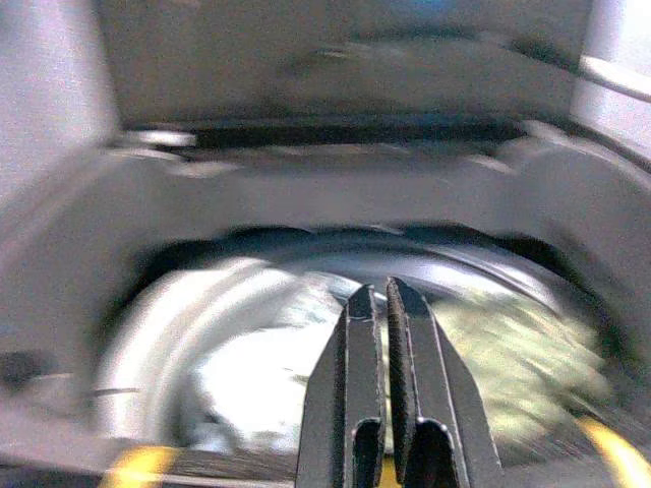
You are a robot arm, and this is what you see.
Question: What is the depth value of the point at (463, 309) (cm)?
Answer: 40.1 cm.

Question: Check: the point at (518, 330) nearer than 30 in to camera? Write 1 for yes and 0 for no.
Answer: 1

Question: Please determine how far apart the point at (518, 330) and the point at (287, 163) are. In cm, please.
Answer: roughly 25.9 cm

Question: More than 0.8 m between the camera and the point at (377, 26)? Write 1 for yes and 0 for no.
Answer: 0

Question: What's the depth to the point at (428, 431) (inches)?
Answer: About 2.7 in.

